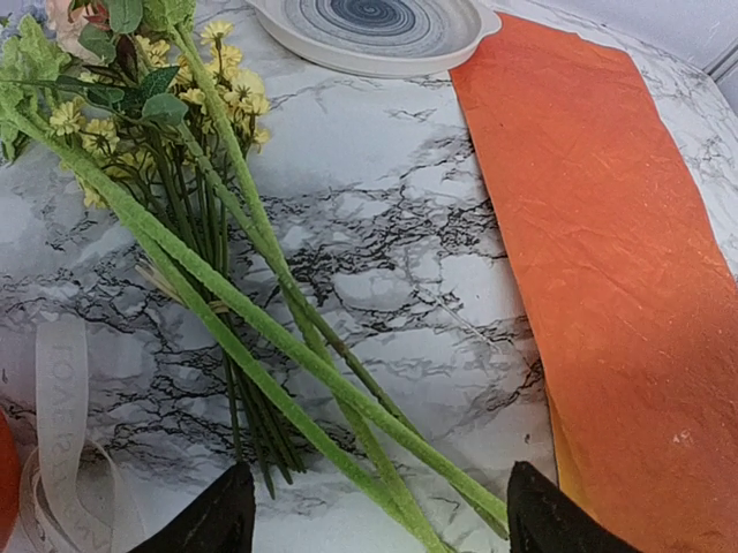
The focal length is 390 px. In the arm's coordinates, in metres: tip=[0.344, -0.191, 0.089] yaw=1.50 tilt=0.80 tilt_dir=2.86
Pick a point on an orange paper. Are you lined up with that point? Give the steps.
Orange paper: pixel (626, 282)
Spot straight below the gripper: (347, 461)
Error right in the picture: about 0.194 m
Error up in the picture: about 0.096 m
Picture right, in the arm's axes = (cos(yaw), sin(yaw)) = (cos(1.50), sin(1.50)) = (0.071, 0.997)
Picture up, in the arm's axes = (-sin(yaw), cos(yaw)) = (-0.997, 0.071)
Move = error right * picture right + error up * picture up = 0.194 * (0.071, 0.997) + 0.096 * (-0.997, 0.071) = (-0.082, 0.200) m
Goal = tip + move = (0.344, -0.191) + (-0.082, 0.200) = (0.262, 0.009) m
Length of the move = sqrt((-0.082)^2 + 0.200^2) = 0.216 m
Lined up (within 0.02 m)? 0.216 >= 0.02, so no
